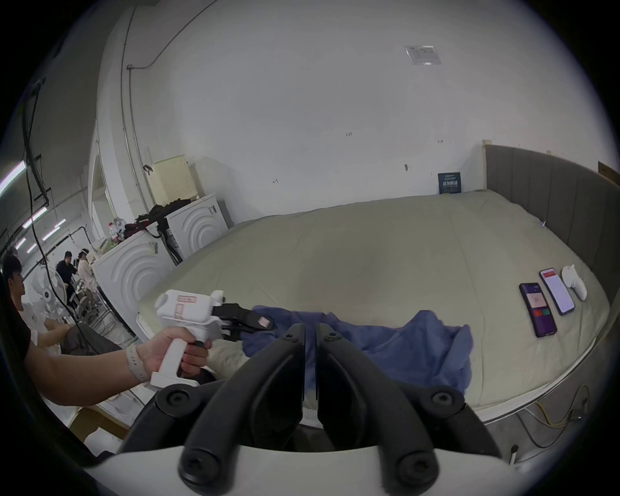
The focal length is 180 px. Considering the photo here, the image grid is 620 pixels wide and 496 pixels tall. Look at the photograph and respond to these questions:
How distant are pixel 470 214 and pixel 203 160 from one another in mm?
2120

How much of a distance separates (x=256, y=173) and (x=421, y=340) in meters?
1.543

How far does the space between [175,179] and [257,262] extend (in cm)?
134.3

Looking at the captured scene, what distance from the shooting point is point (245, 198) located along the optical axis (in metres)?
1.573

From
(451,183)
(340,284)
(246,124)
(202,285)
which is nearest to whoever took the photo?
(340,284)

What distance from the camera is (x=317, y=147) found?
1.165 m

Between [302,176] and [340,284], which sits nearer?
[340,284]

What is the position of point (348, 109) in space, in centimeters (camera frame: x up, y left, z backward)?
(91.4, -25.4, -96.4)

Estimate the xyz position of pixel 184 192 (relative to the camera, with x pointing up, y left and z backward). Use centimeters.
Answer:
(52.7, 118.5, -141.1)

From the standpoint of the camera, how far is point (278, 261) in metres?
0.721

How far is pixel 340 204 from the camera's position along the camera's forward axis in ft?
4.330

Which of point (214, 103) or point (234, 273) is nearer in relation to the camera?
point (234, 273)

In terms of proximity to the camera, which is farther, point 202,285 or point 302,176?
point 302,176

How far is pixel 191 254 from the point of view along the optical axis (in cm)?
114.5

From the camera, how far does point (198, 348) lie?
0.825ft

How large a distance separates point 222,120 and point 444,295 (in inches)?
73.28

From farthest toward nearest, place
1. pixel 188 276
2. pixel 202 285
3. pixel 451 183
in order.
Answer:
pixel 451 183 > pixel 188 276 > pixel 202 285

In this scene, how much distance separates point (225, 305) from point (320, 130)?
123.0 cm

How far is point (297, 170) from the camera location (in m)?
1.294

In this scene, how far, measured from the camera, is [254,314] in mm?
324

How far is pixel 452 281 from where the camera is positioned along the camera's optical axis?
37.5 cm

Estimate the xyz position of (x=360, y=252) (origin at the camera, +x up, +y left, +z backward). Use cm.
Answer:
(-1.3, -17.4, -62.2)

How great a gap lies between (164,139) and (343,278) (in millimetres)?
2508
